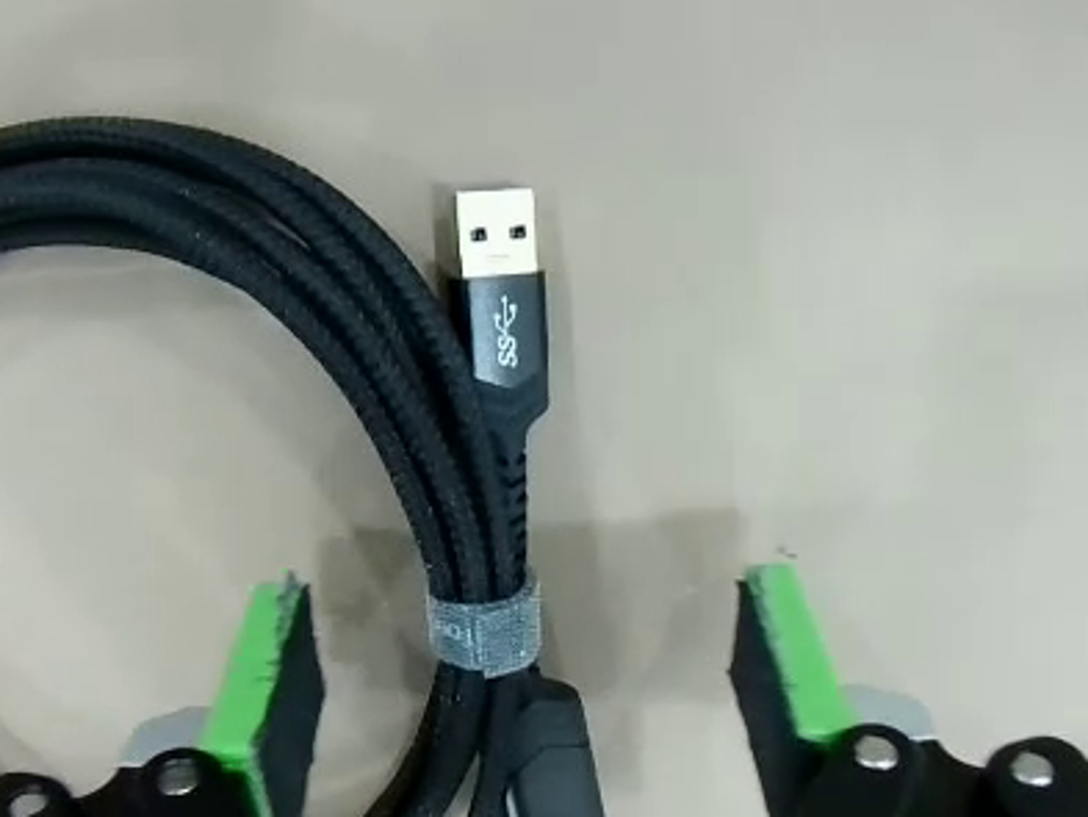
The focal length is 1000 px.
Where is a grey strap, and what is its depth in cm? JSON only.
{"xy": [483, 630], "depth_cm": 14.0}
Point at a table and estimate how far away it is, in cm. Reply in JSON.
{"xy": [1031, 20], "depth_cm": 14.6}
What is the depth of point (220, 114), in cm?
14.3
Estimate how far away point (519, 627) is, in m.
0.142
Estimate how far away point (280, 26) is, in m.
0.140
